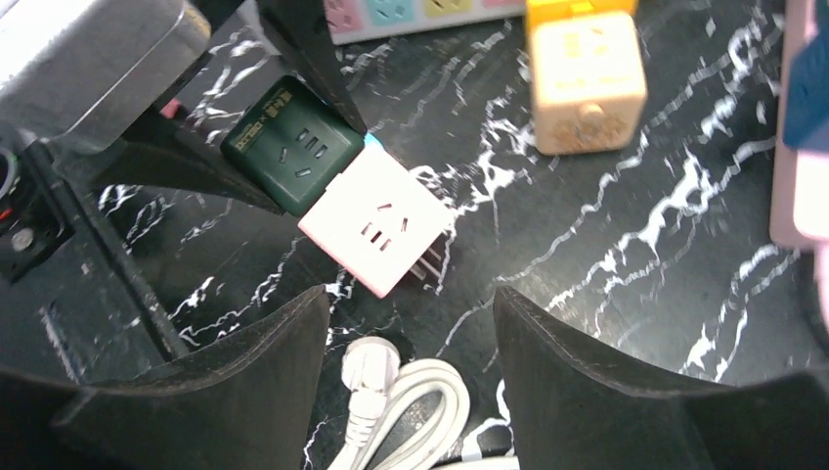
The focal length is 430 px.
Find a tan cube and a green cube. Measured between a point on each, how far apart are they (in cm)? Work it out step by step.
Tan cube: pixel (586, 56), depth ≈ 23.0 cm
Green cube: pixel (291, 144), depth ≈ 21.9 cm
Difference in the image plane ≈ 16.5 cm
Depth difference = 23.0 - 21.9 = 1.1 cm
Straight-line distance = √(difference in the image plane² + depth difference²) = √(16.5² + 1.1²) = 16.5 cm
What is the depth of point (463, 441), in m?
0.24
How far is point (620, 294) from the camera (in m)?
0.25
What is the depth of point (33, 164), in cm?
39.6
